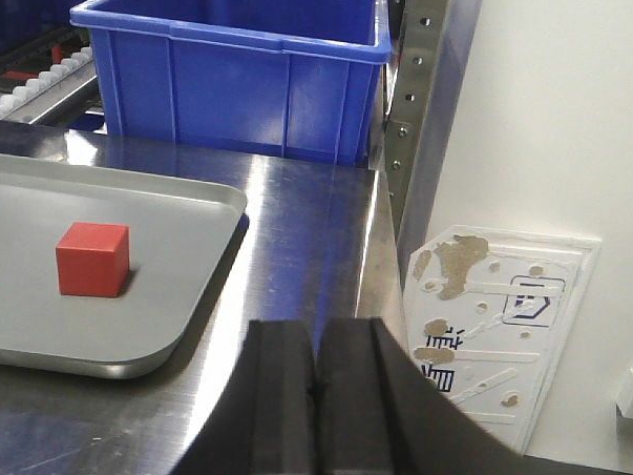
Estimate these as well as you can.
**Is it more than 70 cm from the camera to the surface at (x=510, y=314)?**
Yep

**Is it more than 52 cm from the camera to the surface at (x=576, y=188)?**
Yep

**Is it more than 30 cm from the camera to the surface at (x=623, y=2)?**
Yep

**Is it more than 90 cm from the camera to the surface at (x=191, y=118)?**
Nope

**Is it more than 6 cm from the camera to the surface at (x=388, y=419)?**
Yep

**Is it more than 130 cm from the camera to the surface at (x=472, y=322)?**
Nope

